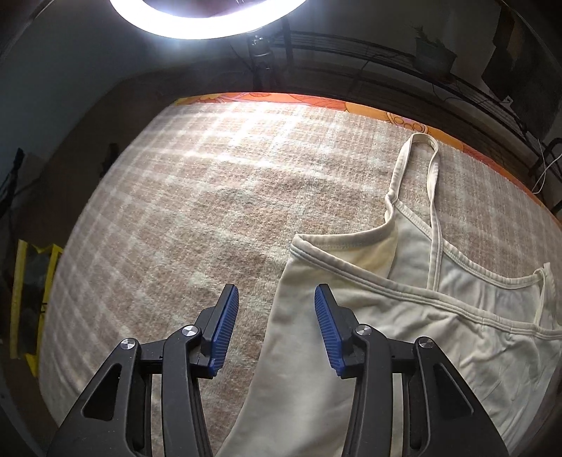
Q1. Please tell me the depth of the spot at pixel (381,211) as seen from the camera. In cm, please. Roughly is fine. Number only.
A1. 15

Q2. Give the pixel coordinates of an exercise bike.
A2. no exercise bike in view

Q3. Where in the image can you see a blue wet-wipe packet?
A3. not in view

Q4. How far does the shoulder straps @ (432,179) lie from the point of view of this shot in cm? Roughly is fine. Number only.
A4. 16

